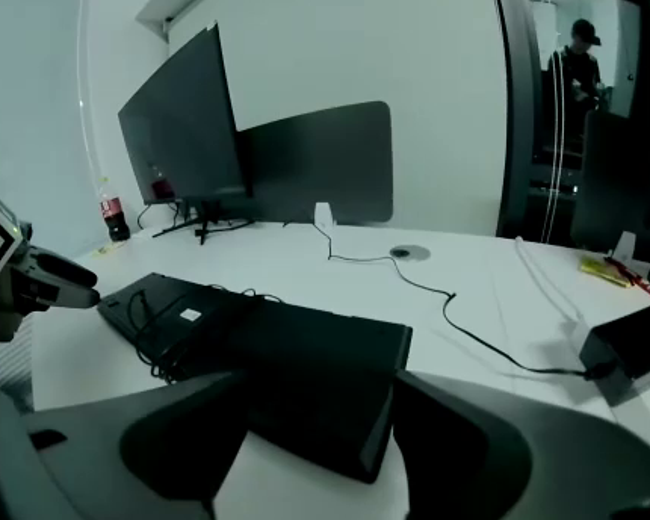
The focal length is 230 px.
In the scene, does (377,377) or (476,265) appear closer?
(377,377)

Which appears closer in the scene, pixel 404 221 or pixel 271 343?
pixel 271 343

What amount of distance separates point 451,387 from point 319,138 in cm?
49.0

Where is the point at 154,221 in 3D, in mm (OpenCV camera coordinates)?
(-784, -182, 906)

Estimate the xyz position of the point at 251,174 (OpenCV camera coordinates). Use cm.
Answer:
(-19.4, -22.9, 57.5)

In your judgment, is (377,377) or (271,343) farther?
(271,343)

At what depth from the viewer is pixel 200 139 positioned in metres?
0.450

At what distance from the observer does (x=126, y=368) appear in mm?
183

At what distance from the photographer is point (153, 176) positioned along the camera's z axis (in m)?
0.625

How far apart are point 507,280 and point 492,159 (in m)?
0.397

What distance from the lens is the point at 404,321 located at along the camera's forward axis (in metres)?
0.228

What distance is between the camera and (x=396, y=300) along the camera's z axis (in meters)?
0.261

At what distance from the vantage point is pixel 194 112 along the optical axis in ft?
1.372

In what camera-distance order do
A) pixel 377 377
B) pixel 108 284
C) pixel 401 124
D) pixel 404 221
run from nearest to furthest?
pixel 377 377 → pixel 108 284 → pixel 401 124 → pixel 404 221

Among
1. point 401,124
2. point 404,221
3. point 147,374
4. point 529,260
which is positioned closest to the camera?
point 147,374

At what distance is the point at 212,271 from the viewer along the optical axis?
38.5cm

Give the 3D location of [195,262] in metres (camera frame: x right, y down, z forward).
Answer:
(-0.263, 0.004, 0.430)

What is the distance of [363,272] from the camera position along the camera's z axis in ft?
1.073

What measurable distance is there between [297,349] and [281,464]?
8.4 centimetres

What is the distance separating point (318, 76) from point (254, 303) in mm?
687

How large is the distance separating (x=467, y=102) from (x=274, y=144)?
490 millimetres

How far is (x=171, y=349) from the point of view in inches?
6.75

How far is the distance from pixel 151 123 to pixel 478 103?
0.875 meters
